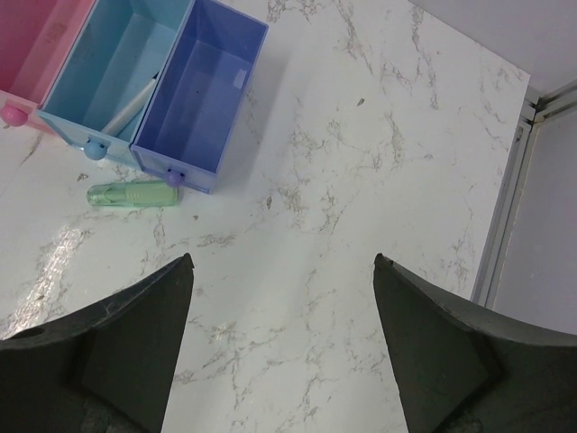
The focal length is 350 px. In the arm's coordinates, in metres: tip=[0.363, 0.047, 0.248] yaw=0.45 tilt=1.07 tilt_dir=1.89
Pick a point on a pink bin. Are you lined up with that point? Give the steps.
Pink bin: pixel (39, 29)
Spot straight below the gripper: (232, 278)
Offset right in the picture ~ -0.201 m
Offset up in the picture ~ 0.248 m
Picture right, in the arm's axes = (cos(yaw), sin(yaw)) = (cos(0.45), sin(0.45)) = (0.900, 0.435)
Picture up, in the arm's axes = (-sin(yaw), cos(yaw)) = (-0.435, 0.900)
Move = offset right * picture right + offset up * picture up = -0.201 * (0.900, 0.435) + 0.248 * (-0.435, 0.900) = (-0.289, 0.136) m
Target = tip + move = (0.363, 0.047) + (-0.289, 0.136) = (0.074, 0.183) m
Distance to move = sqrt((-0.289)**2 + 0.136**2) = 0.319 m
Lined up (within 0.02 m)? 0.319 >= 0.02, so no
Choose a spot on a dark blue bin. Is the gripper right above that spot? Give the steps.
Dark blue bin: pixel (178, 146)
Spot straight below the gripper: (232, 278)
Offset right in the picture ~ -0.060 m
Offset up in the picture ~ 0.138 m
Picture right, in the arm's axes = (cos(yaw), sin(yaw)) = (cos(0.45), sin(0.45)) = (0.900, 0.435)
Picture up, in the arm's axes = (-sin(yaw), cos(yaw)) = (-0.435, 0.900)
Move = offset right * picture right + offset up * picture up = -0.060 * (0.900, 0.435) + 0.138 * (-0.435, 0.900) = (-0.114, 0.098) m
Target = tip + move = (0.363, 0.047) + (-0.114, 0.098) = (0.249, 0.145) m
Distance to move = sqrt((-0.114)**2 + 0.098**2) = 0.150 m
Lined up (within 0.02 m)? 0.150 >= 0.02, so no
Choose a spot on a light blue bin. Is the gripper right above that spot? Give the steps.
Light blue bin: pixel (127, 38)
Spot straight below the gripper: (232, 278)
Offset right in the picture ~ -0.119 m
Offset up in the picture ~ 0.254 m
Picture right, in the arm's axes = (cos(yaw), sin(yaw)) = (cos(0.45), sin(0.45)) = (0.900, 0.435)
Picture up, in the arm's axes = (-sin(yaw), cos(yaw)) = (-0.435, 0.900)
Move = offset right * picture right + offset up * picture up = -0.119 * (0.900, 0.435) + 0.254 * (-0.435, 0.900) = (-0.218, 0.177) m
Target = tip + move = (0.363, 0.047) + (-0.218, 0.177) = (0.145, 0.224) m
Distance to move = sqrt((-0.218)**2 + 0.177**2) = 0.281 m
Lined up (within 0.02 m)? 0.281 >= 0.02, so no
